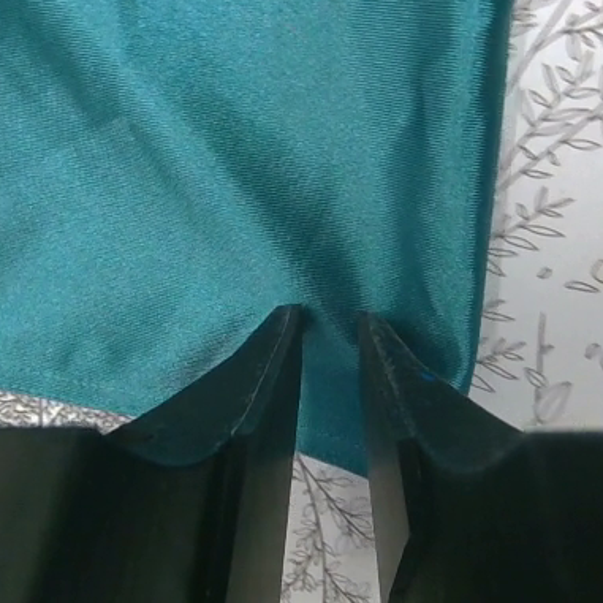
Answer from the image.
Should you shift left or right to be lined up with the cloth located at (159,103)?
left
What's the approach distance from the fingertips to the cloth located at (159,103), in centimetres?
3.2
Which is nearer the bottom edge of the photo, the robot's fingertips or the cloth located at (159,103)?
the robot's fingertips
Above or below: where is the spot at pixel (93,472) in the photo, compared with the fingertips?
below
